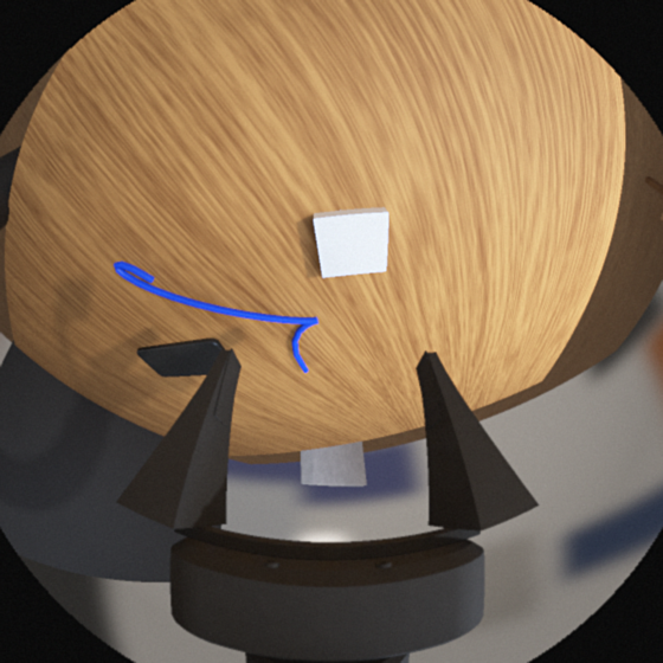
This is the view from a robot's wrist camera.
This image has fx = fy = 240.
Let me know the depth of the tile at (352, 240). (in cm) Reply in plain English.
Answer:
About 15.8cm from the camera.
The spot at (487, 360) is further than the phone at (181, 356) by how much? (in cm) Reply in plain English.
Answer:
Just about 7.3cm.
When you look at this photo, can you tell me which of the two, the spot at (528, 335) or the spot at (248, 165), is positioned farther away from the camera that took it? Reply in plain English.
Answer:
The spot at (528, 335), by depth.
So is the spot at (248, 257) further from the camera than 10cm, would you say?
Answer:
yep
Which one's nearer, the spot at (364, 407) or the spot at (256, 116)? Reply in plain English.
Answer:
The spot at (256, 116), I think.
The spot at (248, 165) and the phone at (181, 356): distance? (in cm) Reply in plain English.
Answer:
Somewhere around 23.4cm.
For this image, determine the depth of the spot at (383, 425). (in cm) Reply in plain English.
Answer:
Approximately 52.5cm.
